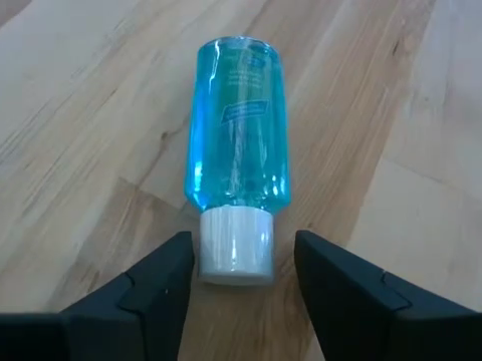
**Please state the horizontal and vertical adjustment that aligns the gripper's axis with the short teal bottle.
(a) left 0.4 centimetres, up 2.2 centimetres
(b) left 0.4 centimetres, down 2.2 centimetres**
a

